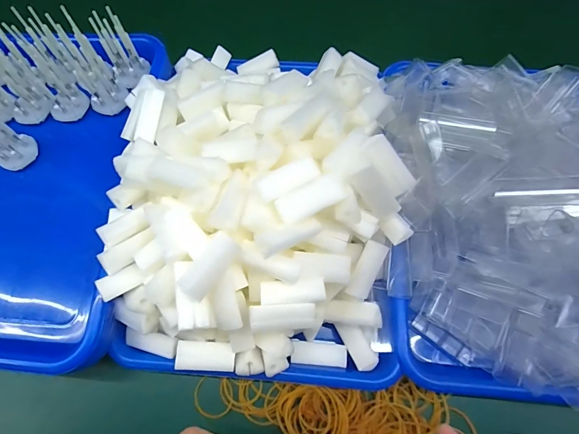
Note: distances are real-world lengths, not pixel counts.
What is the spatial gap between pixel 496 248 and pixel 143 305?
0.899ft

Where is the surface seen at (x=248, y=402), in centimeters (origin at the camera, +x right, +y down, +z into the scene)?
(-3.5, 15.5, 28.5)

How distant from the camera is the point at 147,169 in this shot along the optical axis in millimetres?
244

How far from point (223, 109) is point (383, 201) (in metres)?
0.16

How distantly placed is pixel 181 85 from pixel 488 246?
0.982 ft

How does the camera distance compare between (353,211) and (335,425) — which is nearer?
(353,211)

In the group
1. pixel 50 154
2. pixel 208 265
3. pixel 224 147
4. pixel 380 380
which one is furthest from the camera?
pixel 50 154

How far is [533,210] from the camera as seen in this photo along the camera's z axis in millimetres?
279

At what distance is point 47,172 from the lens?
15.41 inches

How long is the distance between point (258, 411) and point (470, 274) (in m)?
0.21

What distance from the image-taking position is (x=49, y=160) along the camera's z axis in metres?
0.39

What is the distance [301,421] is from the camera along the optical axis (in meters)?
0.28

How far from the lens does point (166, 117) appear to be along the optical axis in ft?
0.96

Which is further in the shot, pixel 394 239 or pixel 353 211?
pixel 394 239

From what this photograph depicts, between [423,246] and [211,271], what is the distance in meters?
0.18

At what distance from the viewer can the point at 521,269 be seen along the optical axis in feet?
0.92

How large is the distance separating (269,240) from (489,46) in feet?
6.22

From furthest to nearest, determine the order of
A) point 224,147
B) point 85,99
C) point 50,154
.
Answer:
1. point 50,154
2. point 85,99
3. point 224,147

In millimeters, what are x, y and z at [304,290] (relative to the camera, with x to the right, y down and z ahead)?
(10, 52, 244)

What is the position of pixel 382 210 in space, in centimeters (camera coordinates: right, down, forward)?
(6.7, -0.5, 26.0)

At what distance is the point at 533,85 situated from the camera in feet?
1.02

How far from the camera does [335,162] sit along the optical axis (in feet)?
0.79

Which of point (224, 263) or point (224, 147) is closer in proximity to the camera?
point (224, 263)
